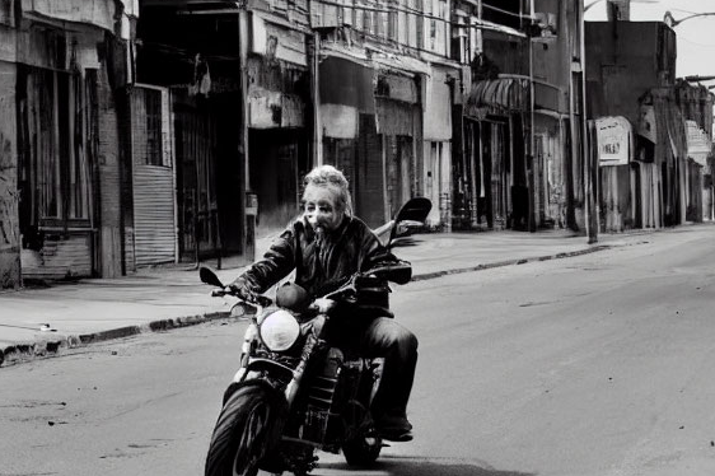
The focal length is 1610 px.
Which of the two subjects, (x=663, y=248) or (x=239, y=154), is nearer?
(x=239, y=154)

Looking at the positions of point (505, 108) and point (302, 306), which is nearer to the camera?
point (302, 306)

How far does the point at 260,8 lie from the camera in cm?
3164

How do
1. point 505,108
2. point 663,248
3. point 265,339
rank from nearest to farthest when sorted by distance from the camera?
point 265,339
point 663,248
point 505,108

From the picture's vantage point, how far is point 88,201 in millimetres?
24957

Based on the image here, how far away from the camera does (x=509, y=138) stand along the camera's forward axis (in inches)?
2174

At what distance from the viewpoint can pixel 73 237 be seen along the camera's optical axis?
2445 cm

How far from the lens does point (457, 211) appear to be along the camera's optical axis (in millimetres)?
48777

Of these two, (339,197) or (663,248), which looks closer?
(339,197)

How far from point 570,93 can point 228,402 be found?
56692 mm

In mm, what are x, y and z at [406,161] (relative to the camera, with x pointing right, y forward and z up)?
(1332, 43804, 2094)

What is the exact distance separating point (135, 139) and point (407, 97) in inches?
671

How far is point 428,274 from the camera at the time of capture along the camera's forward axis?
2800 centimetres

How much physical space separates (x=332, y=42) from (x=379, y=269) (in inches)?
1156

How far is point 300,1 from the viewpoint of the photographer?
34.8 m

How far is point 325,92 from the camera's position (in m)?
35.1

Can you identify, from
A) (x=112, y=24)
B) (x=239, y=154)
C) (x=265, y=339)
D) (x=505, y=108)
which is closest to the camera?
(x=265, y=339)

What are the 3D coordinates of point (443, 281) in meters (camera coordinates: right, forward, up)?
(1.41, 26.52, -0.72)

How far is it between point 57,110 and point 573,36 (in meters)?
43.4

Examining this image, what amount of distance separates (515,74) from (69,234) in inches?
1311

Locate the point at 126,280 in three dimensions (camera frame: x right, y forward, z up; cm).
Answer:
(-358, 2487, -66)

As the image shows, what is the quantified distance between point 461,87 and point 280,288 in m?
41.7

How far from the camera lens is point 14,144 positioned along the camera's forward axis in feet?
73.7
